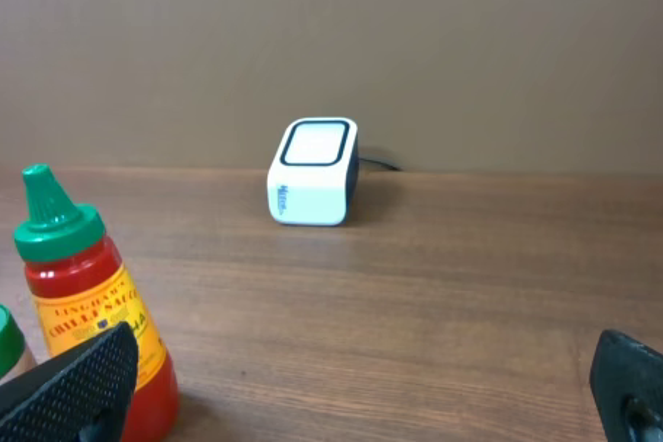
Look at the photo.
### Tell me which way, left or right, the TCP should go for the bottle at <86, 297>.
left

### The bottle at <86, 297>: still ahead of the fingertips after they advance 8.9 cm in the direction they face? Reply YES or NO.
YES

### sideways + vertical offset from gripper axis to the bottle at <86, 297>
left: 14.5 cm and down: 8.5 cm

